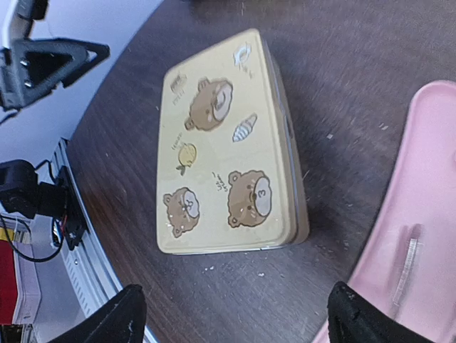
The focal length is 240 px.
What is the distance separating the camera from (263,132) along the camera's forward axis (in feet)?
0.541

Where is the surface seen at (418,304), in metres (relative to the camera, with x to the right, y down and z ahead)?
(0.137, 0.098, 0.121)

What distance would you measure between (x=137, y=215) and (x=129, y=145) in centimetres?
11.0

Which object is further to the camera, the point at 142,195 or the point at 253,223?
the point at 142,195

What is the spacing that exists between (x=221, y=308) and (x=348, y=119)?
0.206 meters

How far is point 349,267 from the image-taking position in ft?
0.524

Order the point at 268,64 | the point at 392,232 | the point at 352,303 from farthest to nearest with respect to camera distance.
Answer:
the point at 268,64 → the point at 392,232 → the point at 352,303

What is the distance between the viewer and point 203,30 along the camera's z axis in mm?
327

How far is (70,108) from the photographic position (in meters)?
0.484

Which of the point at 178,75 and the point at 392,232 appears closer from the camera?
the point at 392,232

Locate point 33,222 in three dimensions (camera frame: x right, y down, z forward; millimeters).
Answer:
(-551, 146, 506)

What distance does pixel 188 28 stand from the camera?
351 mm

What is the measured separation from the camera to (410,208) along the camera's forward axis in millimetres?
145

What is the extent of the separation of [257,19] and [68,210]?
0.447 meters

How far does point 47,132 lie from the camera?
47.8 centimetres

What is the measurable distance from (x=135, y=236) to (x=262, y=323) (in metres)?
0.187

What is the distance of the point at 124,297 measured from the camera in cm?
7.8
